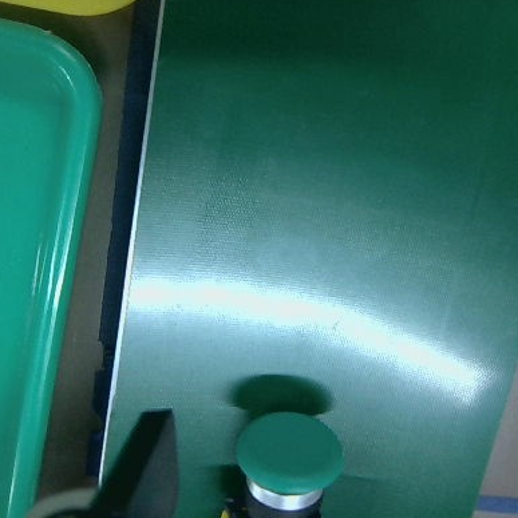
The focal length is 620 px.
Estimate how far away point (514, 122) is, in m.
0.21
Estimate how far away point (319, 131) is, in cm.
21.0
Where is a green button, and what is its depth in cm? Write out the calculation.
Position in the image: (289, 451)
Endpoints: (237, 453), (341, 453)
Size in pixels = 341 - 237 = 104 px
Real size ~ 3.8 cm
Depth = focal length * real size / size in pixels = 620 * 3.8 / 104 = 22.7 cm
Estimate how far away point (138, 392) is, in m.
0.23
